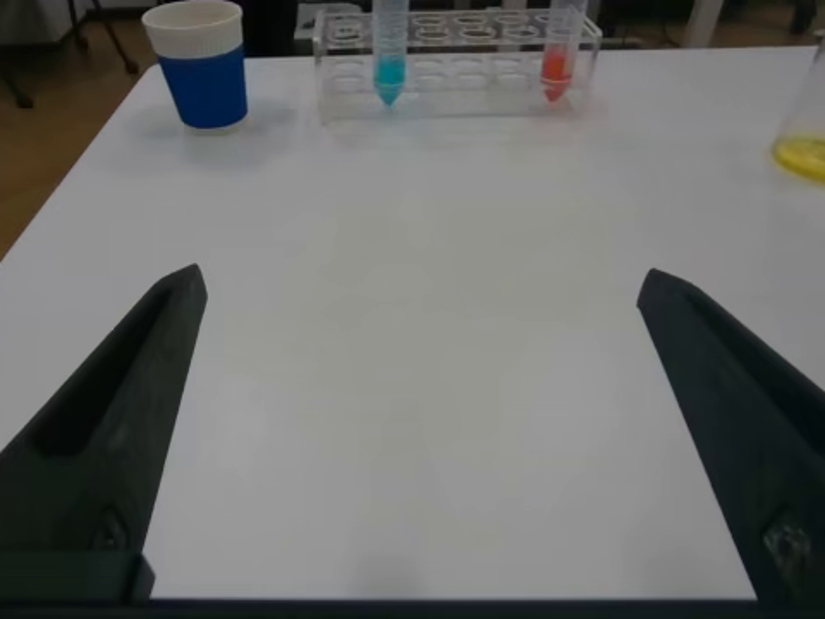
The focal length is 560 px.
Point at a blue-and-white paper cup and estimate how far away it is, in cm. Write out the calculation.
Location: (203, 74)
Edge pixels: (161, 68), (243, 63)
Apparent size = √((243 − 161)² + (68 − 63)²) = 82 px
True size ≈ 6.5 cm
Depth = focal length × true size ÷ apparent size = 560 × 6.5 ÷ 82 = 44.4 cm
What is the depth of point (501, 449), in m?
0.26
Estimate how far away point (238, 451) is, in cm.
25.8
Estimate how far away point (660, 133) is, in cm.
47.7
